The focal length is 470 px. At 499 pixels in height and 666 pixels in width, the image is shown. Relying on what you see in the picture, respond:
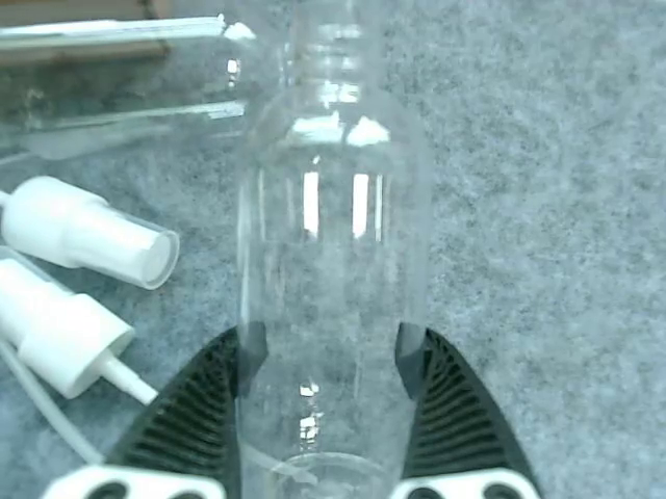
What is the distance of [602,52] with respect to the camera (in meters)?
0.171

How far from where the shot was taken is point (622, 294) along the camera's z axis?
0.489 ft

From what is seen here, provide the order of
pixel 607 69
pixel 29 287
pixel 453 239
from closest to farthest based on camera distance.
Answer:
pixel 29 287
pixel 453 239
pixel 607 69

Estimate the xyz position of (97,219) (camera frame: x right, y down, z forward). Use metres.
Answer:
(-0.067, -0.008, 0.129)

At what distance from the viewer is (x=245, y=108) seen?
0.510ft

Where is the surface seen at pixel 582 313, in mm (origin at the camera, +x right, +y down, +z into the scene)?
(74, 20, 146)

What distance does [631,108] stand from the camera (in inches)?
6.53

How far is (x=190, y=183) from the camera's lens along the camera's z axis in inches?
5.82

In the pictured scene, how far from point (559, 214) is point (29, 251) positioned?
158 millimetres

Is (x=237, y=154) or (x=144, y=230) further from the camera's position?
(x=237, y=154)

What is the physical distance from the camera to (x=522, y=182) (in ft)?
0.510

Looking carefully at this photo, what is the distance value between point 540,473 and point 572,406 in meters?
0.021

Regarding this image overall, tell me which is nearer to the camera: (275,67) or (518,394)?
(518,394)

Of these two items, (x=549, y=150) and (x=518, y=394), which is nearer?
(x=518, y=394)

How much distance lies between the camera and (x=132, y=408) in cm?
13.1

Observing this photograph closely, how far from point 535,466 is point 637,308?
59 mm

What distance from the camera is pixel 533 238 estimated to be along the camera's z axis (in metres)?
0.151

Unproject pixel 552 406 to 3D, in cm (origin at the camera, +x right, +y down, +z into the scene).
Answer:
(6.1, 4.6, 13.9)

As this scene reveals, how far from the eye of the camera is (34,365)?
0.122 meters

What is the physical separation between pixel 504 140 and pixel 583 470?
0.104m

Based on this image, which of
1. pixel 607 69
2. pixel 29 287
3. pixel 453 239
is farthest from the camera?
pixel 607 69

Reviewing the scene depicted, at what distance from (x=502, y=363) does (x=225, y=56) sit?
0.439ft
